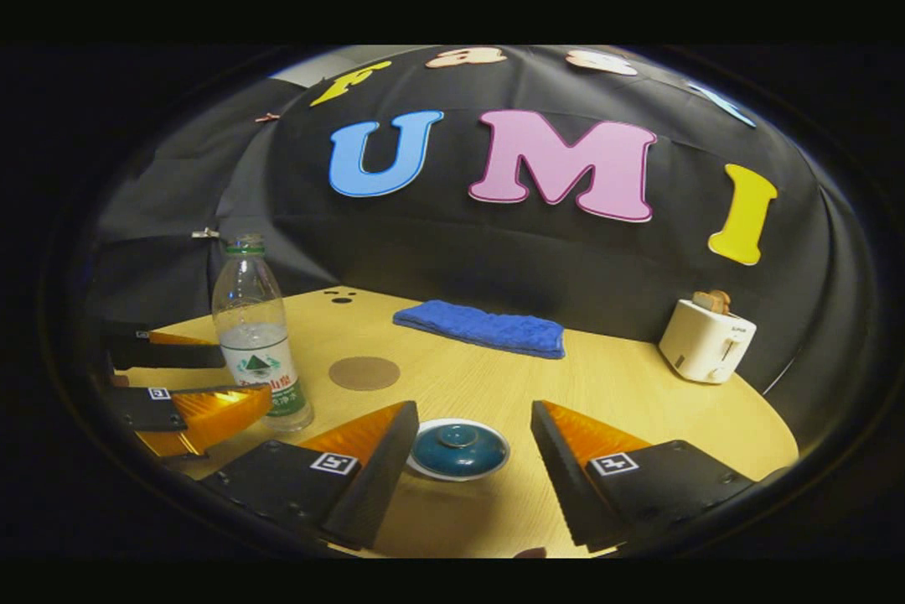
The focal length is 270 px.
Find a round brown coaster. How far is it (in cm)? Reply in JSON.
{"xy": [358, 372], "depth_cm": 33.8}
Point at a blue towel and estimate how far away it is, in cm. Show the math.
Position in the image: (506, 332)
Opposite edges: (397, 312), (563, 341)
Size in the image = √((563 - 397)² + (341 - 312)²) = 169 px
Real size ≈ 34.5 cm
Depth = focal length · real size / size in the image = 270 · 34.5 / 169 = 55.1 cm
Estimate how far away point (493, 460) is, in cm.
17.7
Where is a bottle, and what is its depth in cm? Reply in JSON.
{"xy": [261, 366], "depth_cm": 16.9}
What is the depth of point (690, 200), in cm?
40.2
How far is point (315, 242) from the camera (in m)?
0.741
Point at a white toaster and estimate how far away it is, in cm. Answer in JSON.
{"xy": [696, 328], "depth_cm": 39.1}
